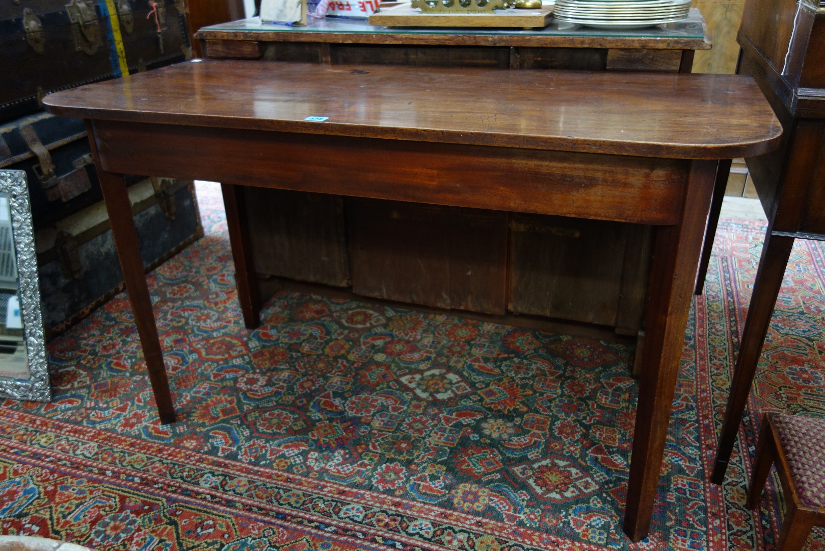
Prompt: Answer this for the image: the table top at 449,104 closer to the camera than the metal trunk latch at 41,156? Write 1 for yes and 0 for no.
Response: 1

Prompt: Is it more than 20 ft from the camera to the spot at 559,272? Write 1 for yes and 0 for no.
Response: 0

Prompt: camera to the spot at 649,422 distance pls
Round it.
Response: About 5 ft.

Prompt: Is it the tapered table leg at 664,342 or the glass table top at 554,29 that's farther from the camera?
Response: The glass table top.

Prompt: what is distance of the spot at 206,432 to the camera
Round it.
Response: About 6 ft.

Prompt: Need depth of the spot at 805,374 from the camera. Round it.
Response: About 7 ft.

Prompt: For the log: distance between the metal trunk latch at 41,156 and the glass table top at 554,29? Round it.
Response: About 4 ft.

